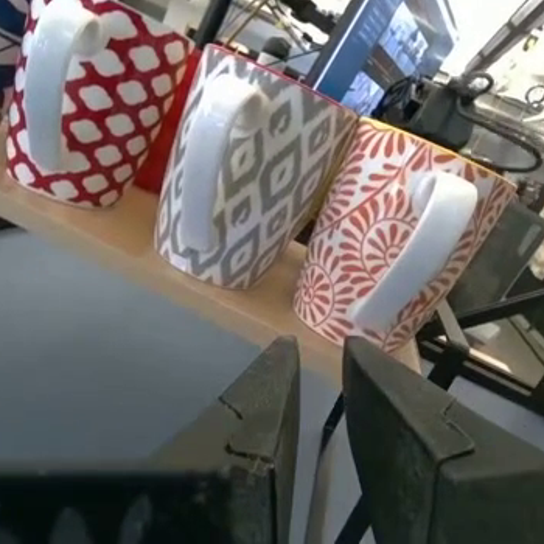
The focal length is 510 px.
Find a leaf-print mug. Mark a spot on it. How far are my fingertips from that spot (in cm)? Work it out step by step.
Where the fingertips would meet: pixel (322, 357), depth ≈ 11.0 cm
Leaf-print mug: pixel (415, 204), depth ≈ 22.0 cm
Ahead = object depth - fingertip depth = 22.0 - 11.0 = 11.0 cm
Right of the fingertips ≈ 5.1 cm
Down from the fingertips ≈ -4.8 cm
Straight-line distance = sqrt(ahead^2 + right^2 + down^2) = sqrt(11.0^2 + 5.1^2 + (-4.8)^2) = 13.0 cm
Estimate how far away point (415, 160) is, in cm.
22.1
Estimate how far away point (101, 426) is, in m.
0.34
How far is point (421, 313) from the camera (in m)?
0.24
